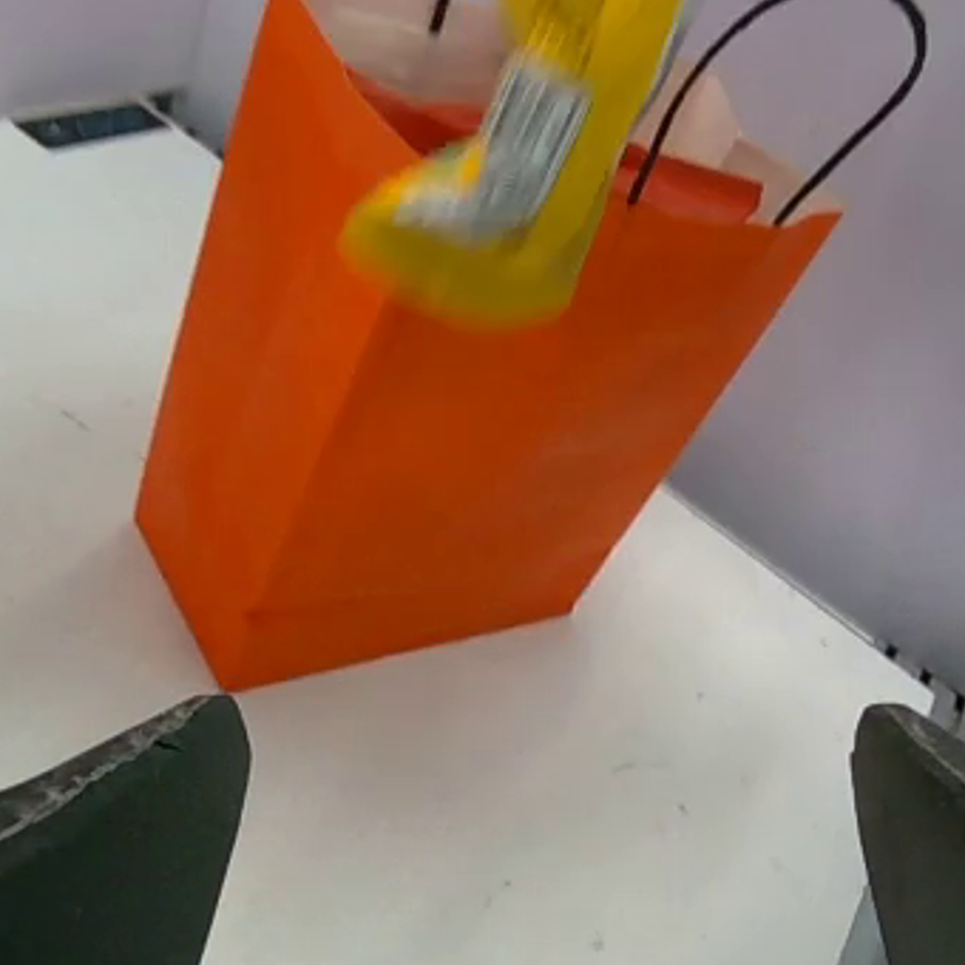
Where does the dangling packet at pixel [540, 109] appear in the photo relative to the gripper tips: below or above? above
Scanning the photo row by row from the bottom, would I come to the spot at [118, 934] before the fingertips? yes
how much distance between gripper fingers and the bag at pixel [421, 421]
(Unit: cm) 27.9
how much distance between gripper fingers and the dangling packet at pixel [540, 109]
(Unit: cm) 12.7
